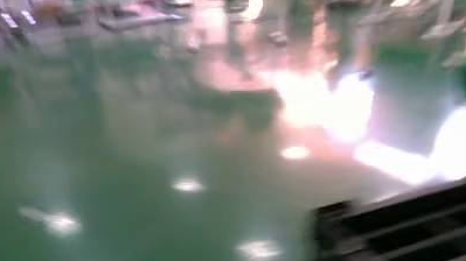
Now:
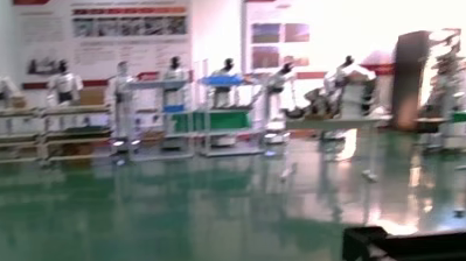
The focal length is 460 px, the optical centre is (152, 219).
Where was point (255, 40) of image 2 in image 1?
out of view
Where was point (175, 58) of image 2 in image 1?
out of view
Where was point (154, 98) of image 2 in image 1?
out of view
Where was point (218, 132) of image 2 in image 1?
out of view
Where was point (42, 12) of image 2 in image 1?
out of view
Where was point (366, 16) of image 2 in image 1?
out of view
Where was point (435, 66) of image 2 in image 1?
out of view
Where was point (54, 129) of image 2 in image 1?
out of view
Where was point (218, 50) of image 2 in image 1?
out of view
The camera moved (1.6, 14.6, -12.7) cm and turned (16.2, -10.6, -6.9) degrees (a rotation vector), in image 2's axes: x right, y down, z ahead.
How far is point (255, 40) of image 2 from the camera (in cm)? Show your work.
Match in image 1: out of view, so can't triangulate
Estimated depth ≈ 690.6 cm
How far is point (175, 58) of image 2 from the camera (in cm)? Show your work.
Match in image 1: out of view, so can't triangulate
Estimated depth ≈ 684.0 cm
